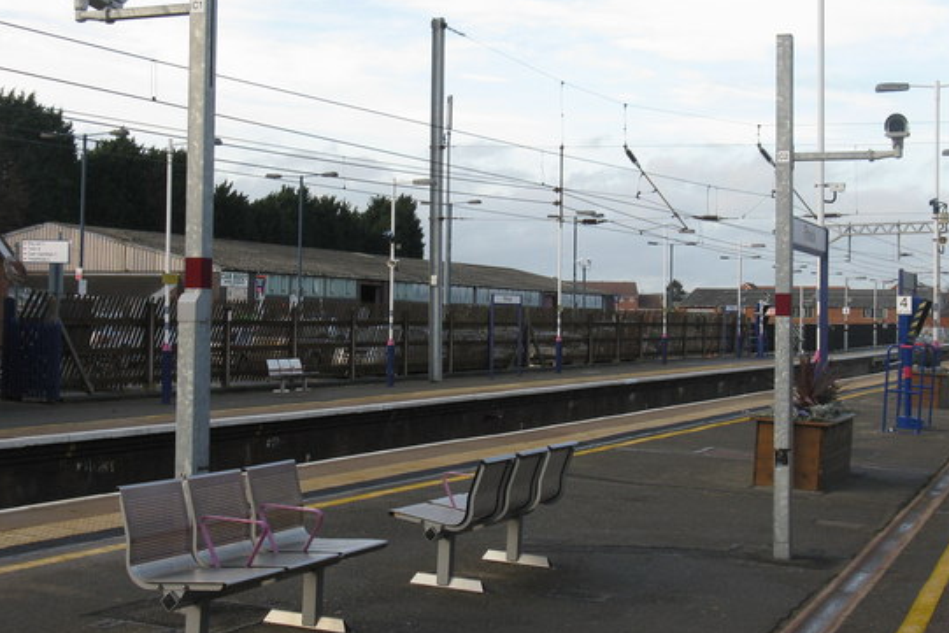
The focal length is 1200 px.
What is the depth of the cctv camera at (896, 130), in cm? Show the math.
Opposite edges: (896, 113), (896, 148)
True size ≈ 31.2 cm
Size in pixels = 148 − 113 = 35 px
Distance from the camera = focal length × true size / size in pixels = 1200 × 31.2 / 35 = 1069.7 cm
